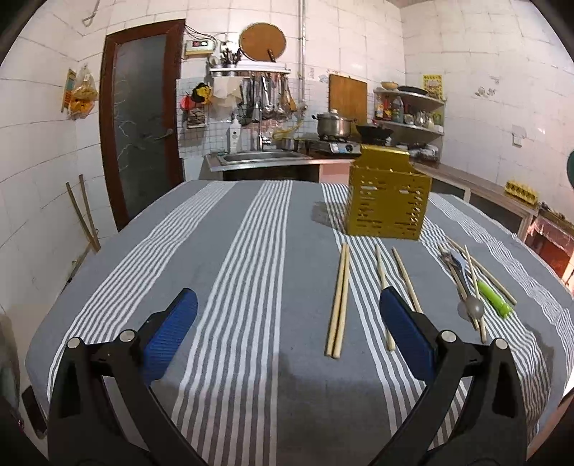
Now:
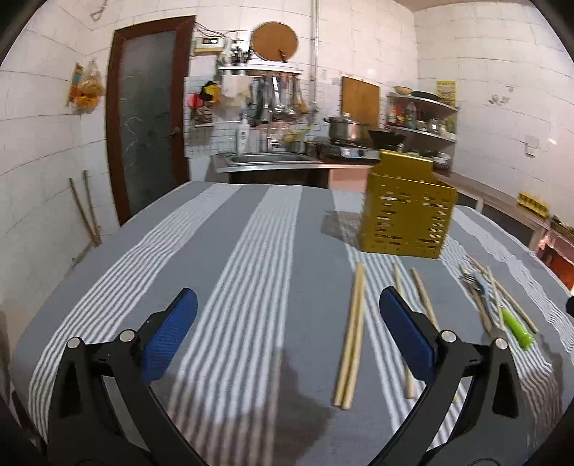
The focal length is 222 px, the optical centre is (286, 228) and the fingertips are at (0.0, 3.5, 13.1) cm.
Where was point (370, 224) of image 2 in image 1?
[353, 211]
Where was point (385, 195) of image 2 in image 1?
[365, 185]
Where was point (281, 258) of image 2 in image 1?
[275, 248]
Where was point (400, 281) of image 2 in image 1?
[381, 259]
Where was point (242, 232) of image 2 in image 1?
[238, 228]
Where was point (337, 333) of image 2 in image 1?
[326, 300]
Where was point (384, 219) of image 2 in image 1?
[365, 206]
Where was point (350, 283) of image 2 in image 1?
[337, 261]
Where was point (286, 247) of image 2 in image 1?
[280, 238]
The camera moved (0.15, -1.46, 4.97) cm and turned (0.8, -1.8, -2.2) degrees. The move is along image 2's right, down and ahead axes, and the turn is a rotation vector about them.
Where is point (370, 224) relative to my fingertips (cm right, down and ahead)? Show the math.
Same point in image 1: (353, 211)
Lens distortion: small
Corrected for the turn = (353, 211) rotated by (-0.8, 1.8, 2.2) degrees = (361, 217)
Disparity in x = 361 − 370 = -9 px, too small to triangulate
Depth ≈ 32.7 cm
Right of the camera ≈ 13.0 cm
Down from the camera ≈ -0.5 cm
Offset = (right, down, depth) − fingertips = (13.0, -0.5, 32.7) − (0.0, 3.5, 13.1) = (13.0, -4.0, 19.6) cm
If I closed now, would that point be between the fingertips? no
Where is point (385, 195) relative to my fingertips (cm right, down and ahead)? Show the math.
Same point in image 1: (365, 185)
Lens distortion: too large to triangulate
Depth ≈ 30.3 cm
Right of the camera ≈ 14.6 cm
Down from the camera ≈ -4.9 cm
Offset = (right, down, depth) − fingertips = (14.6, -4.9, 30.3) − (0.0, 3.5, 13.1) = (14.6, -8.4, 17.2) cm
If I closed now, would that point be between the fingertips? no
